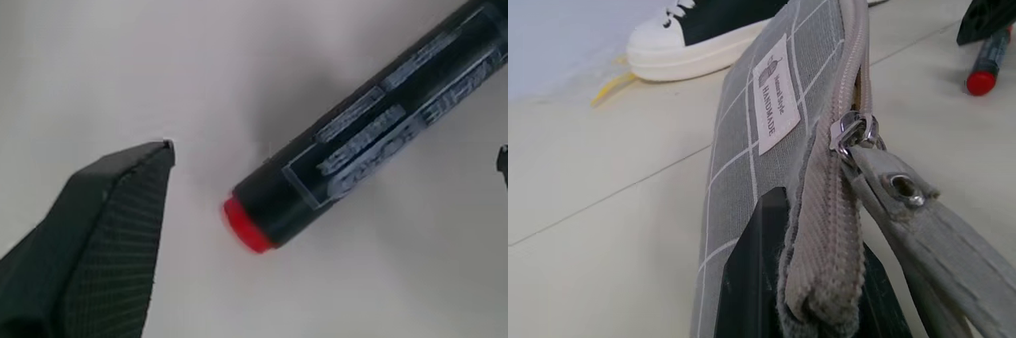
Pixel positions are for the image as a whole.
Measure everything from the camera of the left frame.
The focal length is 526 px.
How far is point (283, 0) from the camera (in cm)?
14.3
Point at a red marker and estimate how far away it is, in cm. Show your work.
Pixel: (422, 108)
Endpoints: (416, 43), (461, 100)
Span in the image = sqrt((461 - 416)**2 + (100 - 43)**2) = 73 px
True span ~ 1.7 cm
Depth = focal length * true span / span in the image = 526 * 1.7 / 73 = 12.2 cm
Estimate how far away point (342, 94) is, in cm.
13.8
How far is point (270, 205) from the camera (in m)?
0.119
